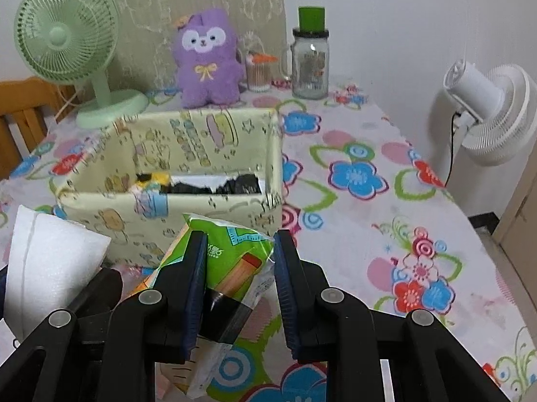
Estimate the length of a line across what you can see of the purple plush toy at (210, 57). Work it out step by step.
True span ≈ 12.1 cm
Opposite edges: (176, 62), (235, 54)
Span in pixels = √((235 - 176)² + (62 - 54)²) = 60 px
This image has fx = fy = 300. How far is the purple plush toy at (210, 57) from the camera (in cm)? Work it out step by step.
Depth = focal length × true span / span in pixels = 300 × 12.1 / 60 = 60.5 cm
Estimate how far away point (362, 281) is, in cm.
24.2
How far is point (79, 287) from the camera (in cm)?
9.8
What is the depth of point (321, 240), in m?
0.29
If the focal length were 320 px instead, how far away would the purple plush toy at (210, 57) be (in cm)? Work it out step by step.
Depth = focal length × true span / span in pixels = 320 × 12.1 / 60 = 64.5 cm
